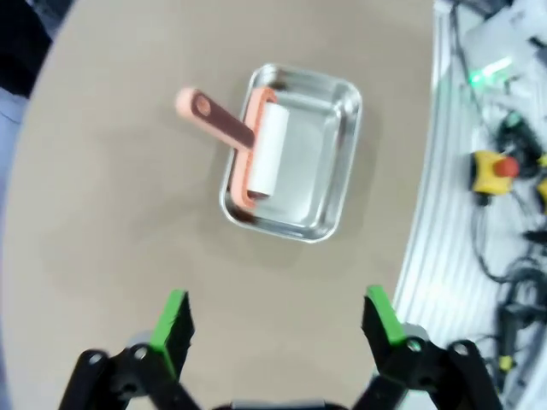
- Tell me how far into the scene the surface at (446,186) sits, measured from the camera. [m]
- It's about 0.539 metres away.
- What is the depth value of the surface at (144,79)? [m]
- About 0.369 metres from the camera.
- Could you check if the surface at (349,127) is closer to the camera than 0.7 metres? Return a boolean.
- True
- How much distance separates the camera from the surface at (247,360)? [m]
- Roughly 0.375 metres.
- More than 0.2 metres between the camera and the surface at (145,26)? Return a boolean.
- True
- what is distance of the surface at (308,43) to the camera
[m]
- About 0.381 metres from the camera.
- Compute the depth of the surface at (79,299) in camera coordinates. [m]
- Roughly 0.363 metres.
